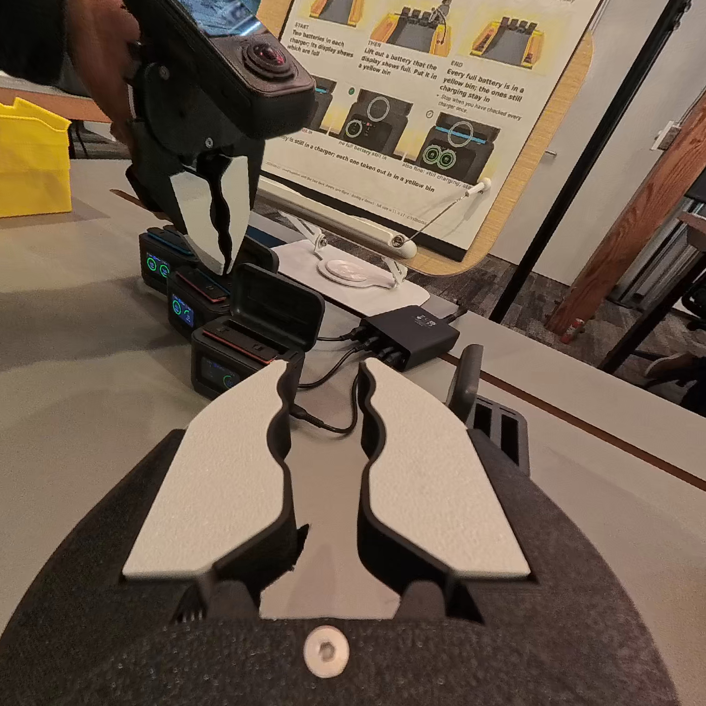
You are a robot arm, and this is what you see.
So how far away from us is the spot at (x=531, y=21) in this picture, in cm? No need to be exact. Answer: 36 centimeters.
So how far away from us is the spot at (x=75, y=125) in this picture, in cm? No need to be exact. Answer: 94 centimeters.
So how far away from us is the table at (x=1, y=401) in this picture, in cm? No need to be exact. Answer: 22 centimeters.
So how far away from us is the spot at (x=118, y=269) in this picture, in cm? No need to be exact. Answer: 40 centimeters.
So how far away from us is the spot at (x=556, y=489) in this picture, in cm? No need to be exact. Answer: 30 centimeters.
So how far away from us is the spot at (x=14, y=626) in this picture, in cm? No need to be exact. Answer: 5 centimeters.
